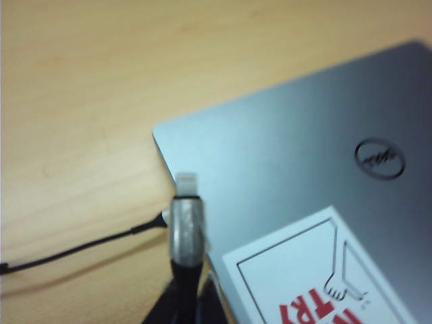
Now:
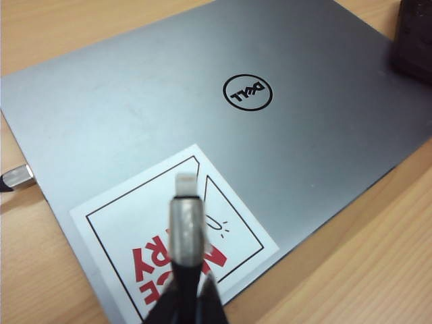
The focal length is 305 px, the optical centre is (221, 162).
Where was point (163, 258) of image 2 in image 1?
[307, 319]
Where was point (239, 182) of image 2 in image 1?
[377, 253]
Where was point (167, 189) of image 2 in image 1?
[308, 248]
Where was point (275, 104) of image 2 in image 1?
[408, 174]
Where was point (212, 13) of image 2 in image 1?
[339, 76]
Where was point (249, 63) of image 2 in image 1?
[378, 129]
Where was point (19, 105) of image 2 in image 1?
[175, 150]
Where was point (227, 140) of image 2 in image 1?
[362, 207]
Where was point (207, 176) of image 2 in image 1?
[345, 241]
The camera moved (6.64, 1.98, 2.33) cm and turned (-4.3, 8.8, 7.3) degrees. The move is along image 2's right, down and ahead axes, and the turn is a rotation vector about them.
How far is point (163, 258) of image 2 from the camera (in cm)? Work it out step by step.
Match in image 1: (307, 319)
Lens distortion: small
Corrected for the turn = (307, 319) rotated by (4.3, -8.8, -7.3) degrees = (273, 278)
Parallax in x = 273 - 163 = 110 px
Pixels from centre = 273 - 221 = 52 px
Depth = (focal length * move right - pixels from centre * move ahead) / parallax = (305 * 6.64 - 52 * 2.33) / 110 = (2025.2 - 121.16) / 110 = 1904.04 / 110 = 17.3 cm
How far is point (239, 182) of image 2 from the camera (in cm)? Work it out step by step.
Match in image 1: (377, 253)
Lens distortion: small
Corrected for the turn = (377, 253) rotated by (4.3, -8.8, -7.3) degrees = (328, 208)
Parallax in x = 328 - 239 = 89 px
Pixels from centre = 328 - 221 = 107 px
Depth = (focal length * move right - pixels from centre * move ahead) / parallax = (305 * 6.64 - 107 * 2.33) / 89 = (2025.2 - 249.31) / 89 = 1775.89 / 89 = 20.0 cm
